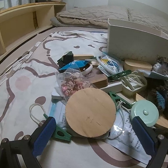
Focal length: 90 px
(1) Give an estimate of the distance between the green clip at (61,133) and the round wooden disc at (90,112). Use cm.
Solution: I get 5 centimeters.
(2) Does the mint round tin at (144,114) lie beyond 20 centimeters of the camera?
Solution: No
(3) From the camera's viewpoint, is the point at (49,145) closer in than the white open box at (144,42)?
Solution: Yes
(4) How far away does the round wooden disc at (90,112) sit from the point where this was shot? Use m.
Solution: Around 0.11 meters.
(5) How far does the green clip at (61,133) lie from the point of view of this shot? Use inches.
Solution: The depth is 4 inches.
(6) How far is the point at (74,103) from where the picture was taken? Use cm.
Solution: Maybe 12 centimeters.
